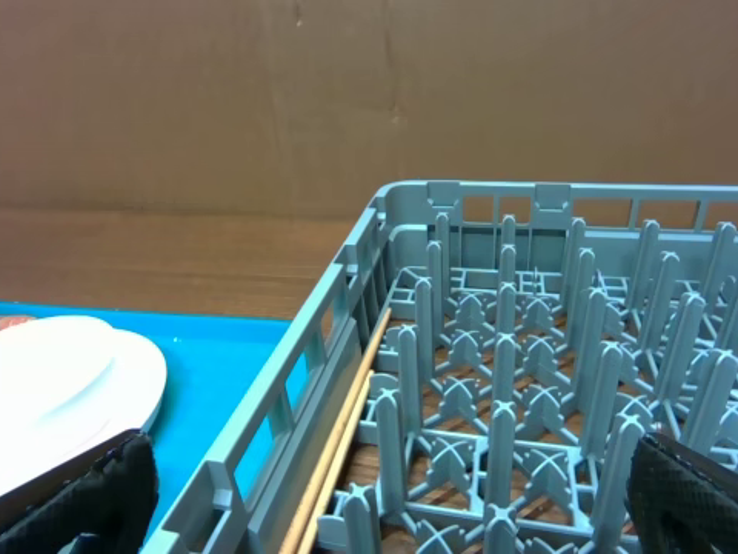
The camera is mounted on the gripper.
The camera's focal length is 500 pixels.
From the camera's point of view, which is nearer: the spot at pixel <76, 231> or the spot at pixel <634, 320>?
Of the spot at pixel <76, 231> and the spot at pixel <634, 320>, the one in front from the camera's view is the spot at pixel <634, 320>.
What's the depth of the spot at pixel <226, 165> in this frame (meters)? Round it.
The camera sees the spot at pixel <226, 165> at a depth of 0.66 metres.
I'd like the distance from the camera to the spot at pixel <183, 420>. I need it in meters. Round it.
The distance from the camera to the spot at pixel <183, 420> is 0.35 metres.
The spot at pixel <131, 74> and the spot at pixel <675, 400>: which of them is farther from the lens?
Depth comparison of the spot at pixel <131, 74> and the spot at pixel <675, 400>: the farther is the spot at pixel <131, 74>.
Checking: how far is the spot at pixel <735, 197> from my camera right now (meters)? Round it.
The distance between the camera and the spot at pixel <735, 197> comes out to 0.38 metres.
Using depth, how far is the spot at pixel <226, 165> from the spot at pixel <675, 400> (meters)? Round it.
Straight-line distance, the spot at pixel <226, 165> to the spot at pixel <675, 400>: 0.57 metres.
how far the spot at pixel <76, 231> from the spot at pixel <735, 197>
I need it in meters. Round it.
Taking depth into account, the spot at pixel <76, 231> and the spot at pixel <735, 197> are 0.76 metres apart.
